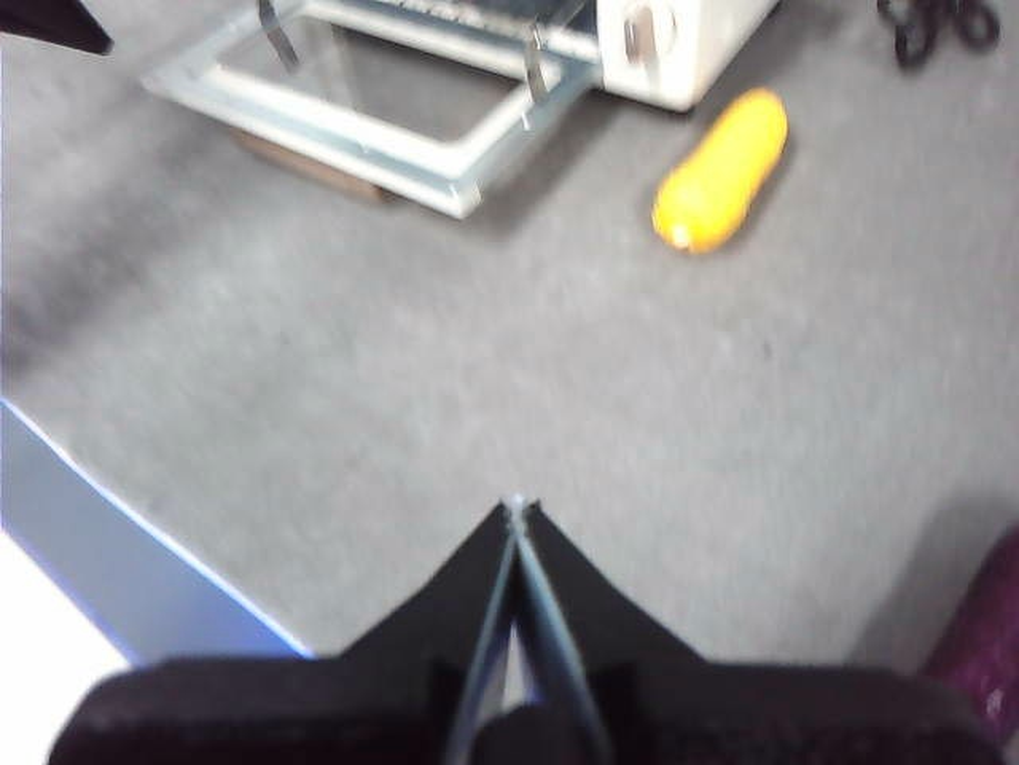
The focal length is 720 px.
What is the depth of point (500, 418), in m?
0.377
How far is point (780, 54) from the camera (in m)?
0.518
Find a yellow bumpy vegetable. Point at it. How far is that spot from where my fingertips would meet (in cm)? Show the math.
Where the fingertips would meet: pixel (521, 518), depth ≈ 13.4 cm
Yellow bumpy vegetable: pixel (702, 203), depth ≈ 39.6 cm
Forward = object depth - fingertip depth = 39.6 - 13.4 = 26.2 cm
Right of the fingertips ≈ 9.9 cm
Down from the fingertips ≈ -12.3 cm
Total distance = √(forward² + right² + down²) = √(26.2² + 9.9² + (-12.3)²) = 30.6 cm
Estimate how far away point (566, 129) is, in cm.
50.1
